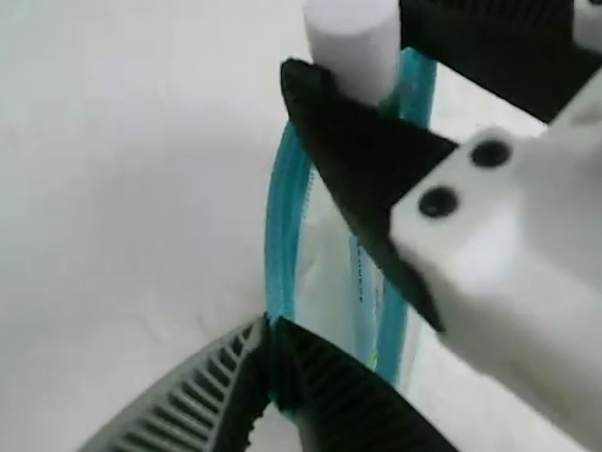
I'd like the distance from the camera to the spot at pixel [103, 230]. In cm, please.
33.9 centimetres
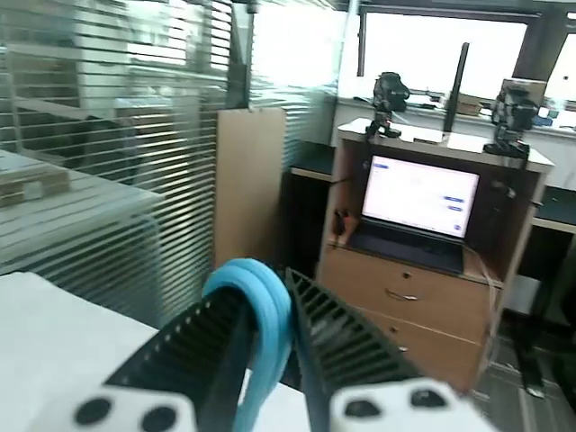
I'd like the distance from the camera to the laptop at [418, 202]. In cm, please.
158.4 centimetres
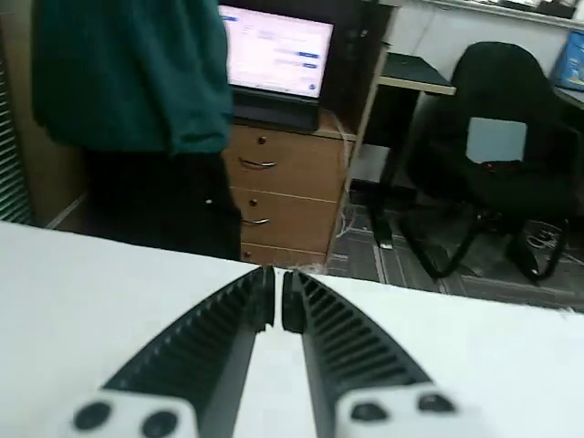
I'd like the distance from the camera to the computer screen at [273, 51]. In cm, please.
139.2 centimetres
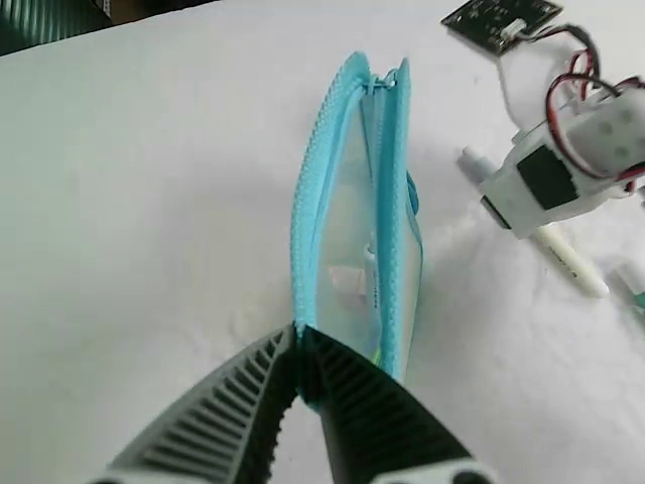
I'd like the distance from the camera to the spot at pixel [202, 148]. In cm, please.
38.7 centimetres
